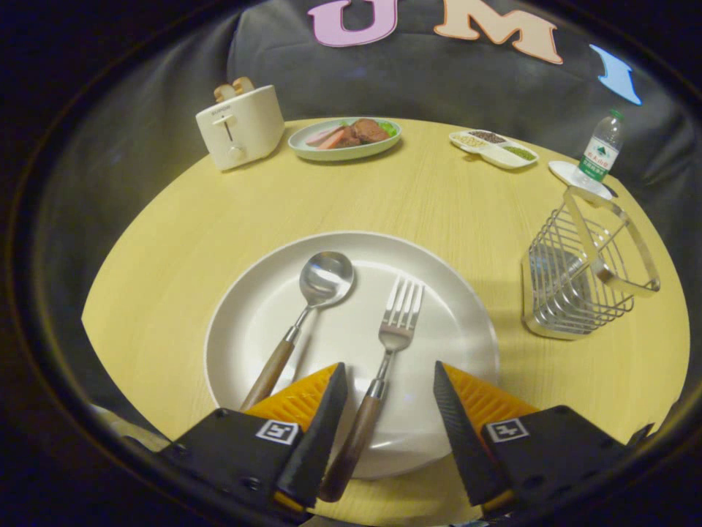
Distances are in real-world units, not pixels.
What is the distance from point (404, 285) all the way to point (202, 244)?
27.2 cm

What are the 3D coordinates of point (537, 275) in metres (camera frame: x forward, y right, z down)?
(0.155, 0.153, 0.010)

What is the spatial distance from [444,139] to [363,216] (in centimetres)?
30.6

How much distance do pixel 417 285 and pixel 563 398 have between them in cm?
18.6

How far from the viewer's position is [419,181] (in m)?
0.31

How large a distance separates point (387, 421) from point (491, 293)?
0.16 meters

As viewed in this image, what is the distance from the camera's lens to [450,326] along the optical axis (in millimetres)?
167

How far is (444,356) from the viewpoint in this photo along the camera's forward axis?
0.15m

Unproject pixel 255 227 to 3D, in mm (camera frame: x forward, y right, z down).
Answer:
(289, -124, -53)

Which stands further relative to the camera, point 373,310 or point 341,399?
point 373,310

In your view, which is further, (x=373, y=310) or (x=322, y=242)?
(x=322, y=242)

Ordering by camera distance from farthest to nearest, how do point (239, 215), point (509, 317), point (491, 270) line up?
point (239, 215)
point (491, 270)
point (509, 317)

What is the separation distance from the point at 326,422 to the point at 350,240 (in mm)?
168

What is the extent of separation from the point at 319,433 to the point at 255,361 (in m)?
0.11

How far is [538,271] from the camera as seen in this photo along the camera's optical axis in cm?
16.0

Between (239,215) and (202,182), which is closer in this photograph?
(239,215)

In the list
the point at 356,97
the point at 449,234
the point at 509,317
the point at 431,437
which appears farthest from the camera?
the point at 356,97

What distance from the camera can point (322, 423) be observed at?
82 millimetres

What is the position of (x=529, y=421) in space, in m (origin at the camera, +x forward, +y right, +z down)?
(0.050, 0.062, 0.068)

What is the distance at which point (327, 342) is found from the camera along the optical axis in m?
0.18

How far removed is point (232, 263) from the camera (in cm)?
25.5

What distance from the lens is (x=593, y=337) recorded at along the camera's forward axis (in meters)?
0.13

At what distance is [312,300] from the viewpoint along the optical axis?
0.20 m
